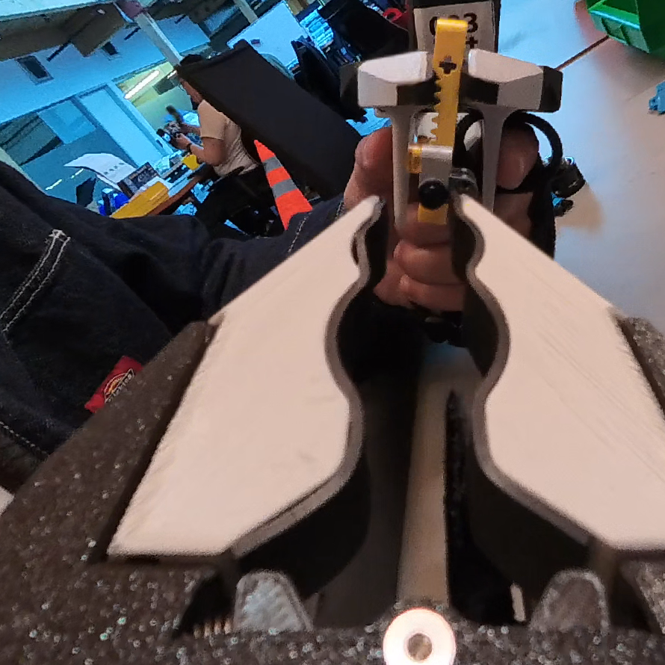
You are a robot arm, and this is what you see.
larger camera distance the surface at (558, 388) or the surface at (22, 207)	The surface at (22, 207)
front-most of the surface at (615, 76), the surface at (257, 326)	The surface at (257, 326)
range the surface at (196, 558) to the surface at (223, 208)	3736 millimeters
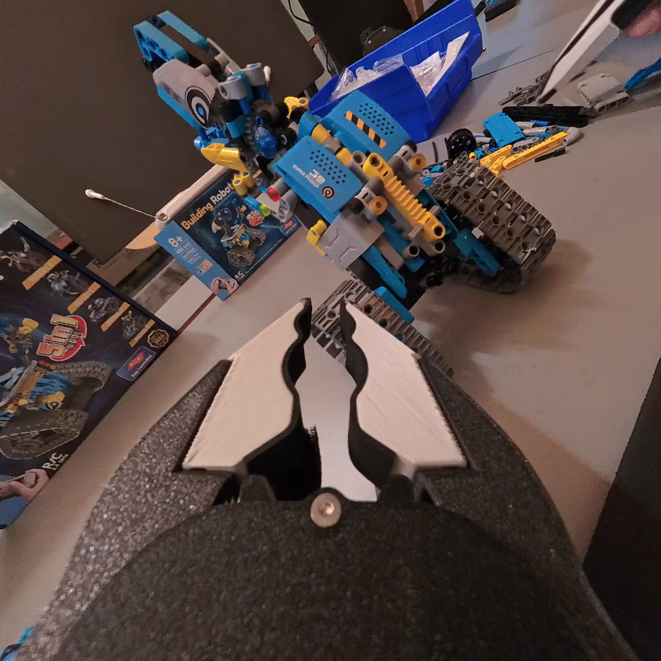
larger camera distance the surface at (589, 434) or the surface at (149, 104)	The surface at (149, 104)
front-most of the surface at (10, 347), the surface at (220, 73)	The surface at (220, 73)
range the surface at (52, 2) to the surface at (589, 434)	662 millimeters
